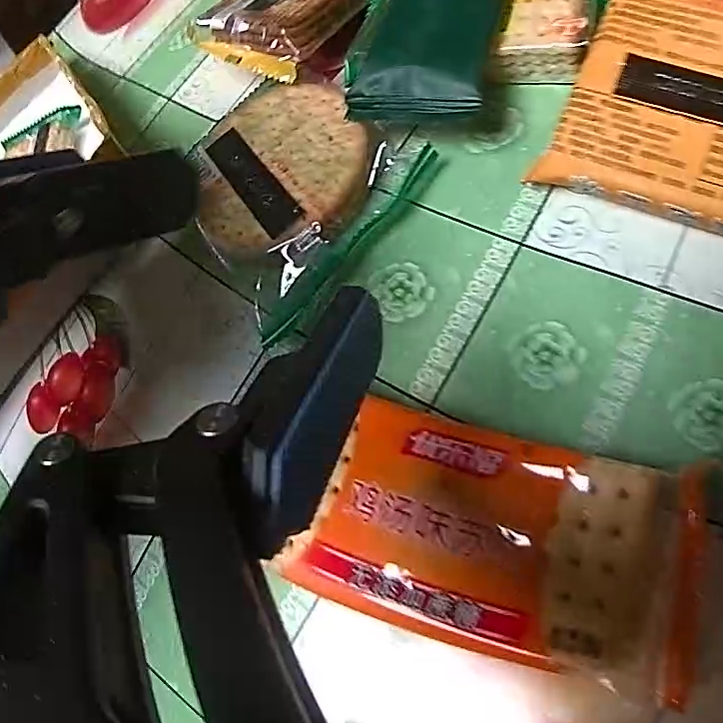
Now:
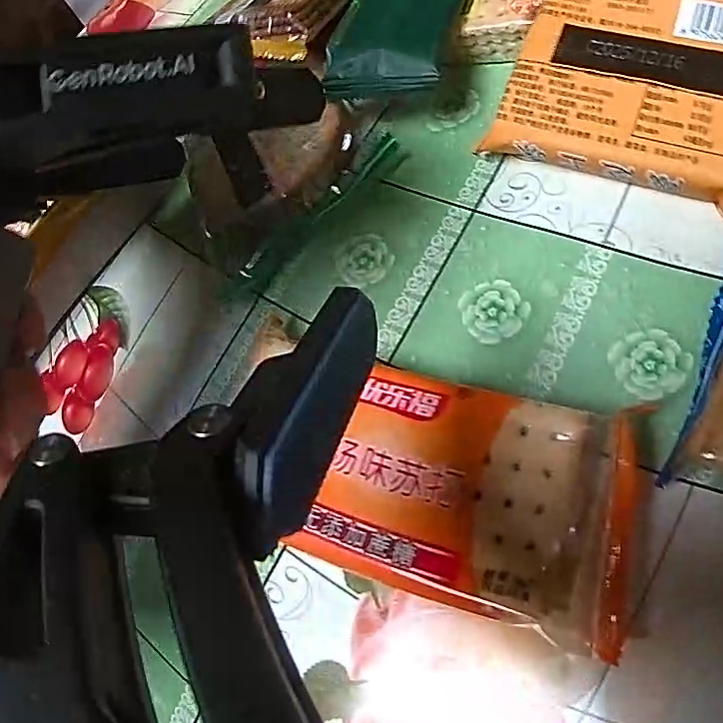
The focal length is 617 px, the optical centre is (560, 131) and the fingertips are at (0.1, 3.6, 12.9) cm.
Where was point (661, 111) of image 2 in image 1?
out of view
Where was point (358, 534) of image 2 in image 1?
[415, 594]
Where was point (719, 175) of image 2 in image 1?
out of view
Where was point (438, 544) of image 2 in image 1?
[505, 605]
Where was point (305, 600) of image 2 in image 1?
[347, 651]
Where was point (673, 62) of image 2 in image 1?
out of view
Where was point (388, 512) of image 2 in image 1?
[450, 572]
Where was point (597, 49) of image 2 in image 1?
[663, 83]
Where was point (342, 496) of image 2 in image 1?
[396, 555]
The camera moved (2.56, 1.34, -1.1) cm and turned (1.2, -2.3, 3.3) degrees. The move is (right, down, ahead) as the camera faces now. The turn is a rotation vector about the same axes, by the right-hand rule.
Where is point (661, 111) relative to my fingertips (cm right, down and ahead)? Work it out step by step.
Same point in image 1: out of view, so can't triangulate
Estimated depth ≈ 17.8 cm
Right of the camera = (x − centre x) × depth / focal length = (661 − 560) × 17.8 / 617 = 2.9 cm
Down from the camera = (y − centre y) × depth / focal length = (111 − 131) × 17.8 / 617 = -0.6 cm
Offset = (right, down, depth) − fingertips = (2.9, -0.6, 17.8) − (0.1, 3.6, 12.9) = (2.8, -4.2, 4.9) cm
Between the fingers? no
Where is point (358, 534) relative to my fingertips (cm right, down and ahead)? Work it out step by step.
Same point in image 1: (415, 594)
Lens distortion: too large to triangulate
Estimated depth ≈ 11.8 cm
Right of the camera ≈ -4.8 cm
Down from the camera ≈ 9.6 cm
Offset = (right, down, depth) − fingertips = (-4.8, 9.6, 11.8) − (0.1, 3.6, 12.9) = (-4.9, 6.0, -1.1) cm
Between the fingers? no
